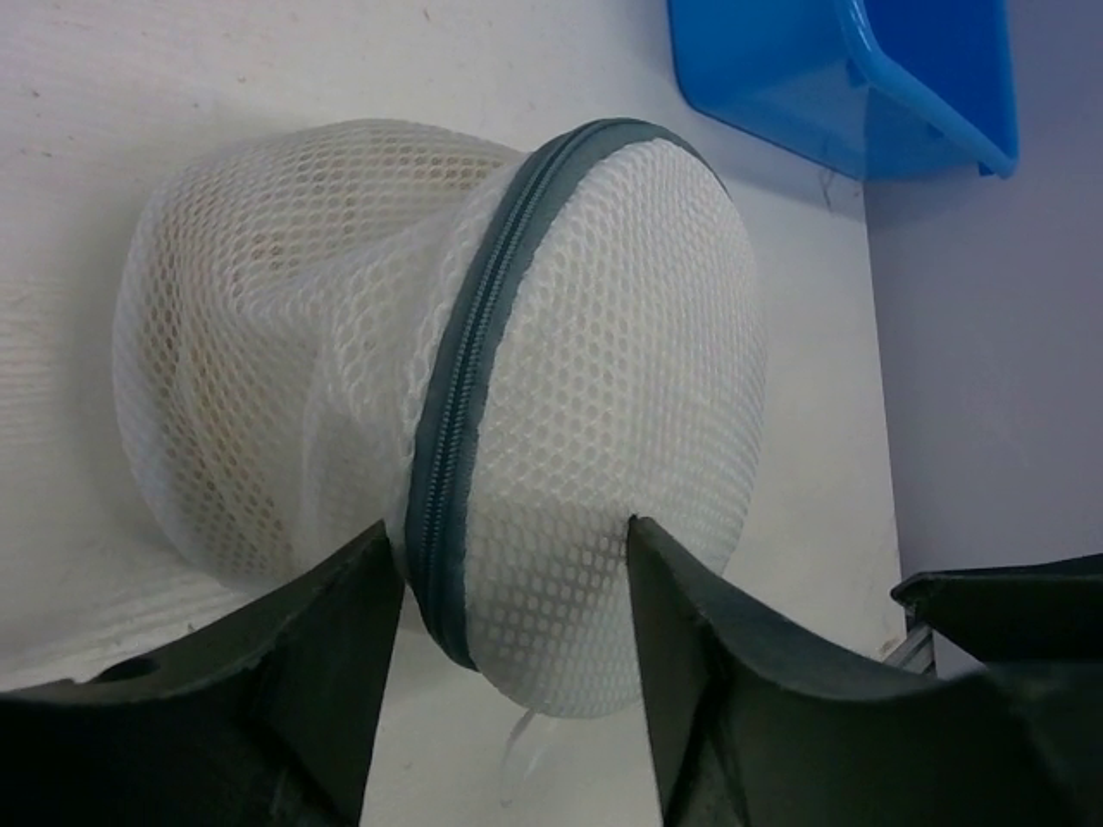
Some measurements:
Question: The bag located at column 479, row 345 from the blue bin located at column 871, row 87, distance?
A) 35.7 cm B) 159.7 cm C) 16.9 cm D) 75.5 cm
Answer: A

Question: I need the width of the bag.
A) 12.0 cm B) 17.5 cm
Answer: B

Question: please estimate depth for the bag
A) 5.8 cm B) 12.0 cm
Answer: B

